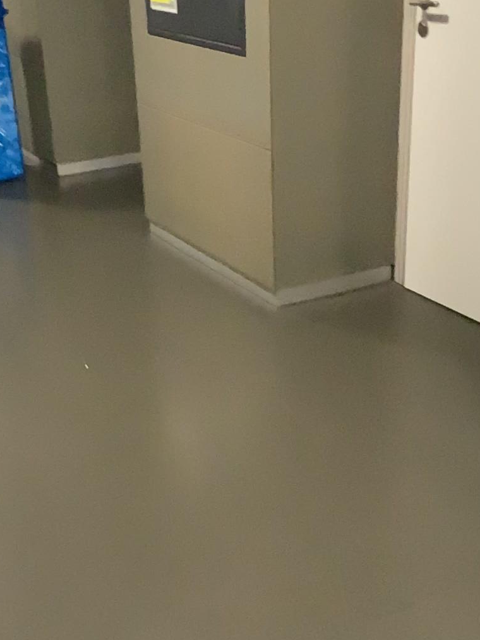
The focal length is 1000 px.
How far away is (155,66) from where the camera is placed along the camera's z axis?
12.8 feet

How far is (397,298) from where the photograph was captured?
3623 millimetres

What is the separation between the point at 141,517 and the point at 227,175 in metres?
1.56

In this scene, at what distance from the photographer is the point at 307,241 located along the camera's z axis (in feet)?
11.6

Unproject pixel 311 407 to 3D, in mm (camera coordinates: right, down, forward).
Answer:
(206, 253, 2922)

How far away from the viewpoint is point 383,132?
3.57 m

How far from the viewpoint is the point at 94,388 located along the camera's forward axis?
10.1ft

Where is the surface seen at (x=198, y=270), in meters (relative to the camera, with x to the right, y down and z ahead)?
(-0.16, -0.19, 3.94)

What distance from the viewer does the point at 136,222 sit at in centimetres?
454

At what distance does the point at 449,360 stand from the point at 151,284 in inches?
47.8

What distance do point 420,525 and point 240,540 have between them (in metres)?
0.42

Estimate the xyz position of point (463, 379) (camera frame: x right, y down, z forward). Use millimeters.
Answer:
(665, 177, 3058)

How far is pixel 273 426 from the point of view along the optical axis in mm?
2830

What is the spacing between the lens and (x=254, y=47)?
3.26 metres

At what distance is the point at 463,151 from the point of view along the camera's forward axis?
3270 mm
